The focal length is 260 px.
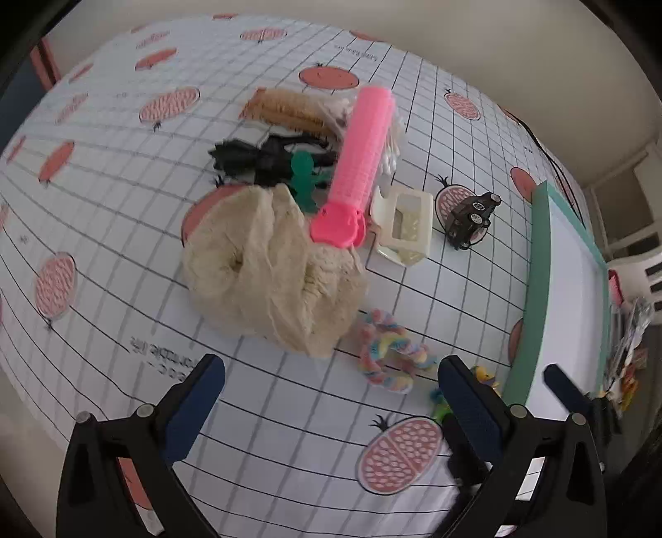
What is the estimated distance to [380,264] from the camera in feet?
0.588

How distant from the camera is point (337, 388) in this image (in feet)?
0.506

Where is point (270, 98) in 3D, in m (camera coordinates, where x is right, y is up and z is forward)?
(-0.050, 0.159, 0.170)

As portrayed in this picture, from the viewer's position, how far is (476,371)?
0.162 metres

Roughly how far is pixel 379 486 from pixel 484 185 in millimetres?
303

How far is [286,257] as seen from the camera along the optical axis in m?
0.123

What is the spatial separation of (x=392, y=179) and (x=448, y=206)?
0.188 feet

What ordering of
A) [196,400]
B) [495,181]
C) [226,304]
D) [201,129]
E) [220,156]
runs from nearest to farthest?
[196,400] → [226,304] → [220,156] → [201,129] → [495,181]

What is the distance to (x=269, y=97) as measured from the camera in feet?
0.559

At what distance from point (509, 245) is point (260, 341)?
0.823 ft

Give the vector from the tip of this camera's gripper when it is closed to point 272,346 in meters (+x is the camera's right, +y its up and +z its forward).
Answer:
(-0.035, -0.004, 0.022)

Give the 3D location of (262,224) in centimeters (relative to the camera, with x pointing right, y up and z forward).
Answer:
(-3.1, 2.8, 11.3)

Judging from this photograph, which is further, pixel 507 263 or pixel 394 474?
pixel 507 263

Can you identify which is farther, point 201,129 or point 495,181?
point 495,181

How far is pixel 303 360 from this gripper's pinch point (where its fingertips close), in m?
0.032

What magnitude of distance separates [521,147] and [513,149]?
4.3 centimetres

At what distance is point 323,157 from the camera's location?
0.160m

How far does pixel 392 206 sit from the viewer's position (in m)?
0.165

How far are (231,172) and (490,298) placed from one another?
23.7cm

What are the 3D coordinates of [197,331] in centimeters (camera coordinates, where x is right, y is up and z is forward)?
(-8.5, -3.0, 14.5)

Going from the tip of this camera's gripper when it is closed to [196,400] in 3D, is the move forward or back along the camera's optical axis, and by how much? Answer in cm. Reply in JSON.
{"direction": "back", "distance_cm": 5.4}

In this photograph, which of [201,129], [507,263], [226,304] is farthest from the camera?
[507,263]

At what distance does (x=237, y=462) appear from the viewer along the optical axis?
0.130 meters

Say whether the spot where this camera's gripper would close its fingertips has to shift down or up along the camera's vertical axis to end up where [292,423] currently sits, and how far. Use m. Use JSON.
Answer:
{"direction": "down", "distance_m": 0.054}

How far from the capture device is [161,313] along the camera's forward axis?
14.2 cm

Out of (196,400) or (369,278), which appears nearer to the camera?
(196,400)

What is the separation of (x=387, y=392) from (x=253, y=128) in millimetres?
238
